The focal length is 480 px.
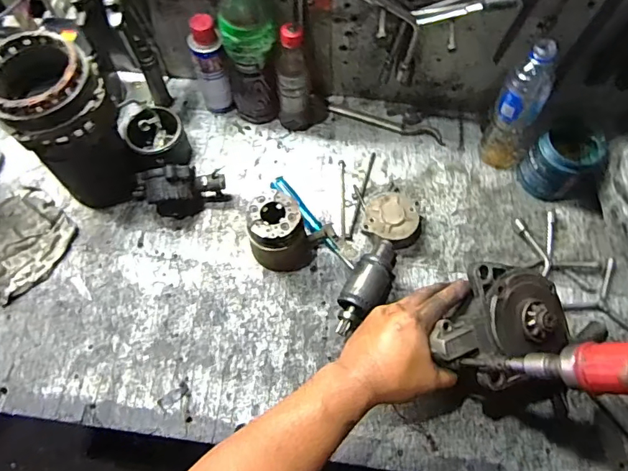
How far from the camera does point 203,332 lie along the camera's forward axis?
66.8cm

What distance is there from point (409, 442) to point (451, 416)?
66mm

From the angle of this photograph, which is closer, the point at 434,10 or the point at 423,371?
the point at 423,371

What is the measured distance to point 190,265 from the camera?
0.71m

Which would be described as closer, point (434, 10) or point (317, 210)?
point (434, 10)

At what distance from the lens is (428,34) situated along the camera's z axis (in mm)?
700

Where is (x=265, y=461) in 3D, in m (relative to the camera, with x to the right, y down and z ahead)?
(-0.042, 0.193, 0.407)

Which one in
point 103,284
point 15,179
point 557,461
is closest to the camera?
point 557,461

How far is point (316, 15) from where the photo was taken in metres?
0.69

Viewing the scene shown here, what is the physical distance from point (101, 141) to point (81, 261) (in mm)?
190

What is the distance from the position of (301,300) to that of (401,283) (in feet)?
0.49

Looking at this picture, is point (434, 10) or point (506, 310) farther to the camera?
point (434, 10)

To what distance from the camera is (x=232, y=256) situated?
0.72m

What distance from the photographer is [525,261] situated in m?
0.72

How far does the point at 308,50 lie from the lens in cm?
75.2

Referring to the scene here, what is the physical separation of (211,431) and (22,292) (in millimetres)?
344

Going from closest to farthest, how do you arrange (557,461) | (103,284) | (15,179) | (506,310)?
(506,310)
(557,461)
(103,284)
(15,179)

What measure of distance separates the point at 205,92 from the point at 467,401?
61.9 centimetres

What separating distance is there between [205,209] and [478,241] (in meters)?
0.43

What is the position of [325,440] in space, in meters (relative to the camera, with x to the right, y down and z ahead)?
(0.011, 0.191, 0.444)

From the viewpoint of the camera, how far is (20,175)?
0.77 metres

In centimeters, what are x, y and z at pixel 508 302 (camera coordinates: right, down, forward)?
(19.9, 6.8, 48.8)

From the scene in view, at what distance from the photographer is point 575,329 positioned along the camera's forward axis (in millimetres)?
674
